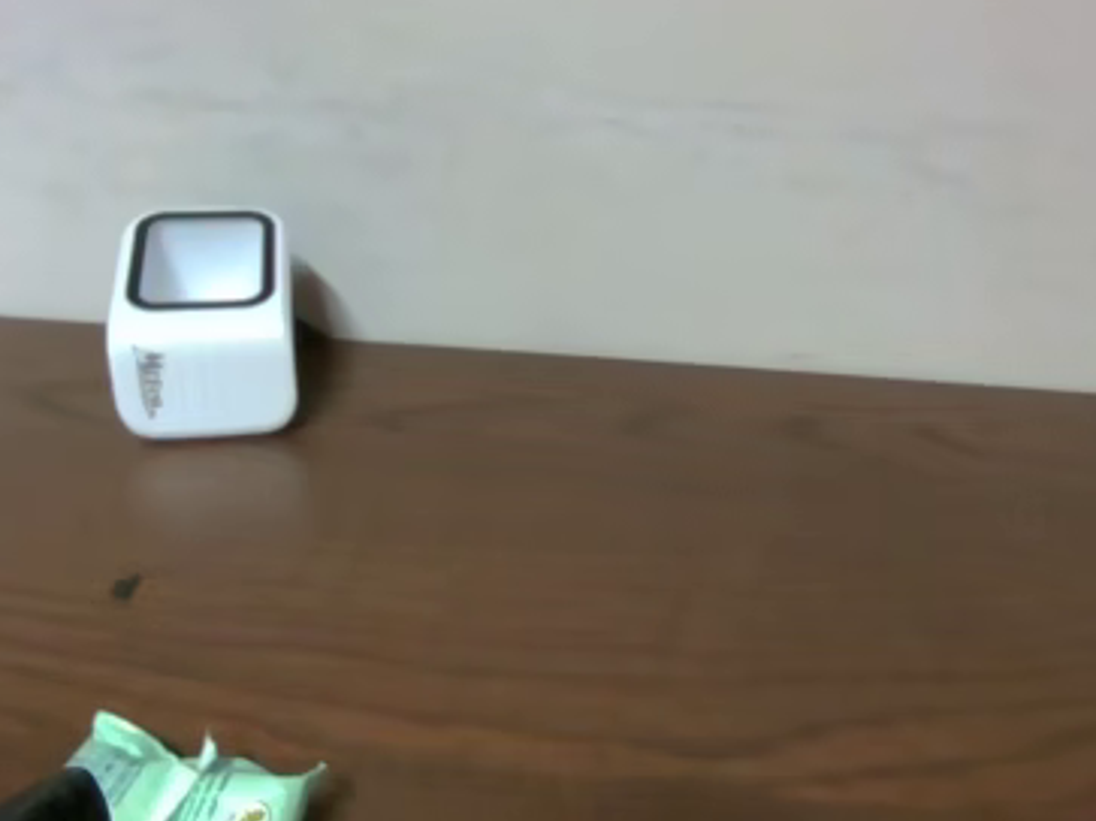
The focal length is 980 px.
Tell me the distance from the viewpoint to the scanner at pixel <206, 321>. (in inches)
18.8 inches
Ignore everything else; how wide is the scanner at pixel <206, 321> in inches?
3.5 inches
